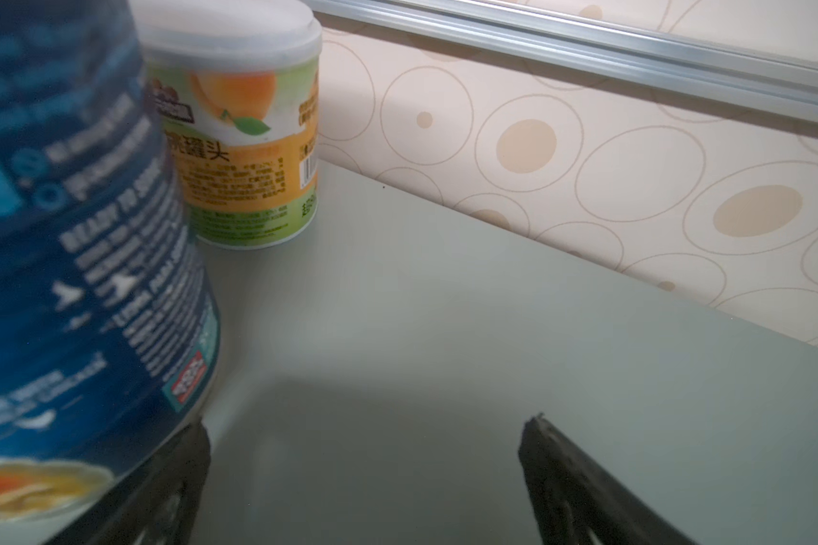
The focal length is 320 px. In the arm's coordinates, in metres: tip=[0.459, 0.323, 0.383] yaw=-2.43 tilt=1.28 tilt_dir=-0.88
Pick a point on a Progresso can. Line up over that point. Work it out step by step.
Progresso can: at (65, 330)
Going straight down, the gripper lands at: (358, 456)
Error right in the image: about -0.060 m
Error up in the image: about 0.001 m
Image right, in the arm's axes = (cos(yaw), sin(yaw)) = (cos(-2.43), sin(-2.43)) = (-0.757, -0.653)
Image up, in the arm's axes = (-sin(yaw), cos(yaw)) = (0.653, -0.757)
Move = error right * image right + error up * image up = -0.060 * (-0.757, -0.653) + 0.001 * (0.653, -0.757) = (0.046, 0.038) m
Target = tip + move = (0.459, 0.323) + (0.046, 0.038) = (0.505, 0.361) m
Length of the move = sqrt(0.046^2 + 0.038^2) = 0.060 m
Lined up to begin with (within 0.02 m)? 0.060 >= 0.02, so no
